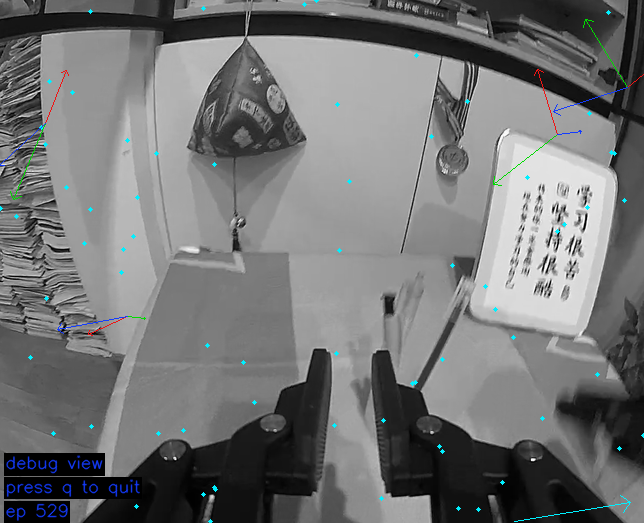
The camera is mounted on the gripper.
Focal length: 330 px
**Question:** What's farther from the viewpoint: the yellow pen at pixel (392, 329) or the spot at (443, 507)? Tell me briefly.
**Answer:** That's the yellow pen at pixel (392, 329).

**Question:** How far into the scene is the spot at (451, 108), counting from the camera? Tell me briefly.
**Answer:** Close to 0.539 m.

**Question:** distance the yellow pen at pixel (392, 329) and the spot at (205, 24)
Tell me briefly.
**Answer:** Looks like 0.597 m.

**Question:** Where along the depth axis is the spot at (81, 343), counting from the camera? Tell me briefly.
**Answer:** Its depth is about 0.853 m.

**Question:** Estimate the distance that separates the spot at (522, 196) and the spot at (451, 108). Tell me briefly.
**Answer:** Just about 0.290 m.

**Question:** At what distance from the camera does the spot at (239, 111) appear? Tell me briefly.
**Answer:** Roughly 0.407 m from the viewpoint.

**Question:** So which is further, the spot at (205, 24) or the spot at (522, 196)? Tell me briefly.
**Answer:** The more distant is the spot at (205, 24).

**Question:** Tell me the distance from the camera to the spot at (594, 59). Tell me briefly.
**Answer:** It's 0.523 m away.

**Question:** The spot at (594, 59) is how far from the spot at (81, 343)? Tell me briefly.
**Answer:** My estimate is 1.747 m.

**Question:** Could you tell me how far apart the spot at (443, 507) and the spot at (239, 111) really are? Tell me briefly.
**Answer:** Around 0.460 m, point to point.

